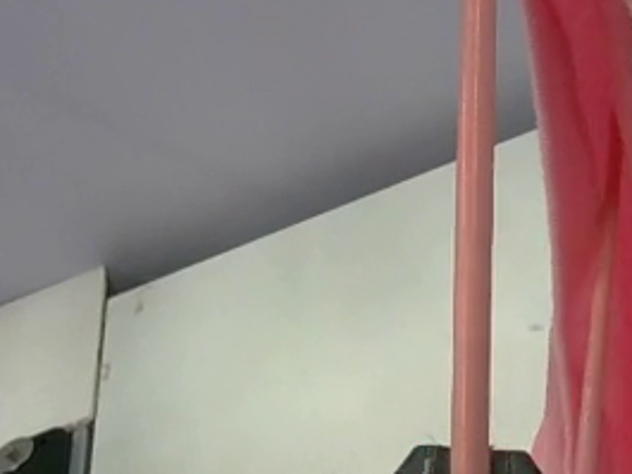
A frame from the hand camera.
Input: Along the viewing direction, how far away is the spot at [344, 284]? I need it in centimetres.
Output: 65.8
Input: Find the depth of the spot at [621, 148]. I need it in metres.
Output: 0.178
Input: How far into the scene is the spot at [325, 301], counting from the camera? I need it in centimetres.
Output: 65.1
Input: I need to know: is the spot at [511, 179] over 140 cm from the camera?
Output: no
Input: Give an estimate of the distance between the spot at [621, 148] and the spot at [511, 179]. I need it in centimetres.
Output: 51.4
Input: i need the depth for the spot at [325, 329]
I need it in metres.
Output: 0.625
